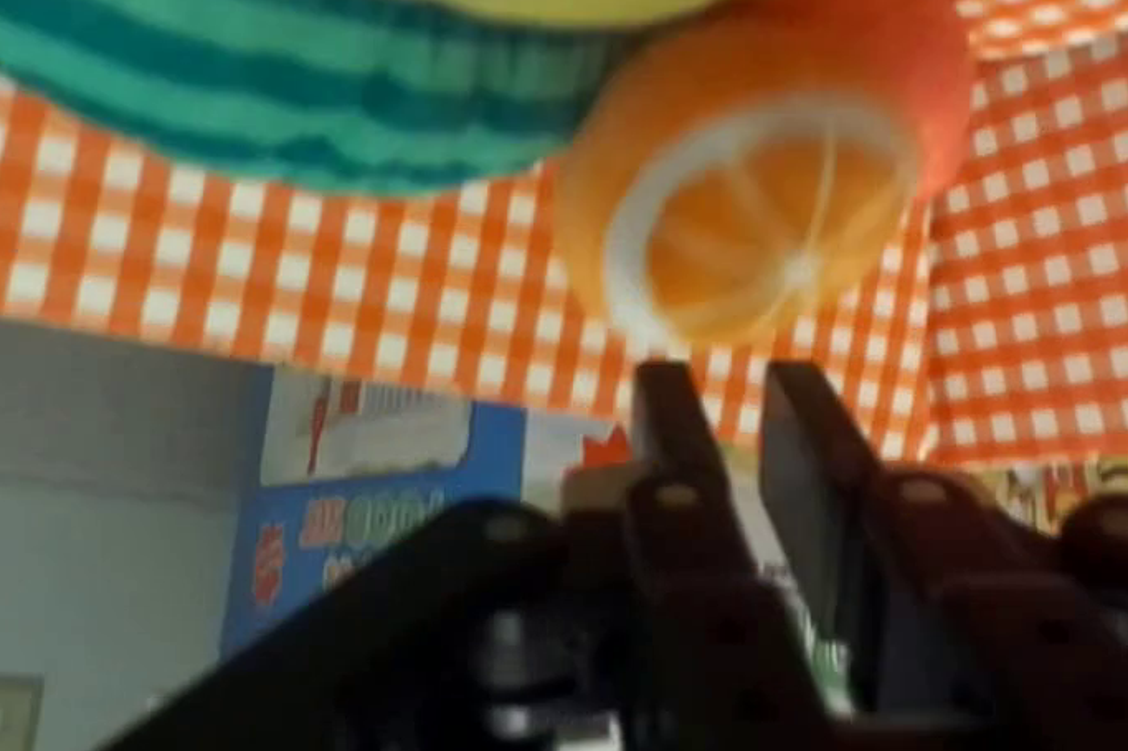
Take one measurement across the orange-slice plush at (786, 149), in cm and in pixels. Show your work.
True span ≈ 7.5 cm
Opposite edges: (562, 260), (970, 60)
Span in the image = √((970 - 562)² + (260 - 60)²) = 454 px
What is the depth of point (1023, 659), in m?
0.094
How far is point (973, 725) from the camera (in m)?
0.096
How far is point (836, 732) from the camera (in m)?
0.089
